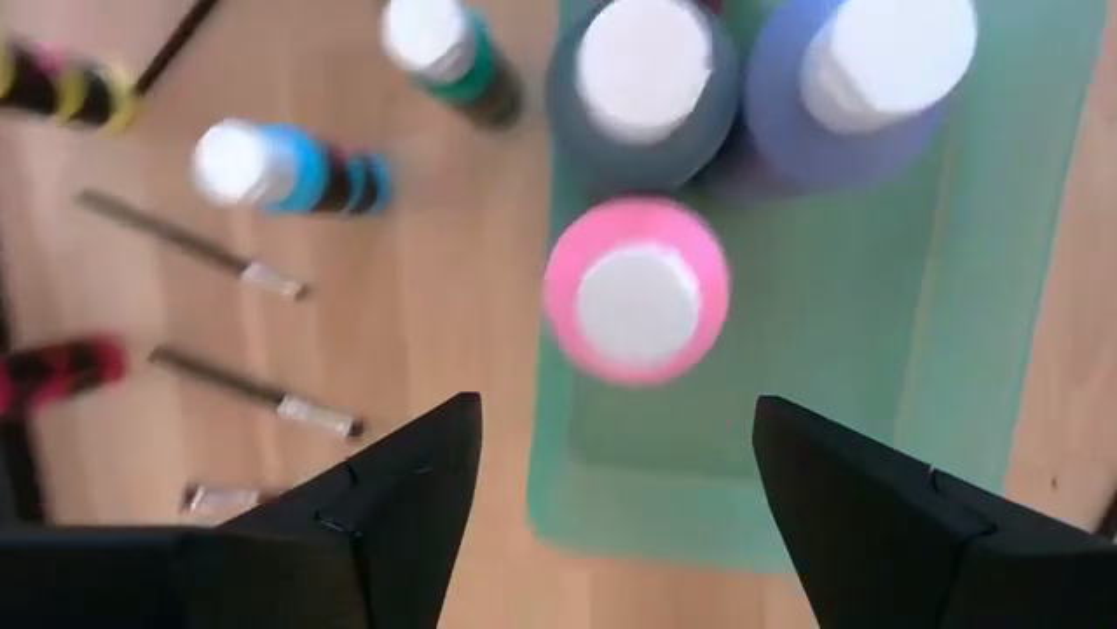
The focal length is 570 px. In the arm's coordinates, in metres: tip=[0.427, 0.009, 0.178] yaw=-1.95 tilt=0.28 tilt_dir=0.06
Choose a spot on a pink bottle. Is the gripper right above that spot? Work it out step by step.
Pink bottle: at (637, 269)
Where the gripper would land: (619, 392)
Error right in the image ≈ 0.004 m
Error up in the image ≈ 0.028 m
Image right, in the arm's axes = (cos(yaw), sin(yaw)) = (cos(-1.95), sin(-1.95)) = (-0.370, -0.929)
Image up, in the arm's axes = (-sin(yaw), cos(yaw)) = (0.929, -0.370)
Move = error right * image right + error up * image up = 0.004 * (-0.370, -0.929) + 0.028 * (0.929, -0.370) = (0.025, -0.014) m
New position = tip + move = (0.427, 0.009) + (0.025, -0.014) = (0.452, -0.005) m
Distance to move = sqrt(0.025^2 + (-0.014)^2) = 0.029 m
Lined up (within 0.02 m)? 0.029 >= 0.02, so no
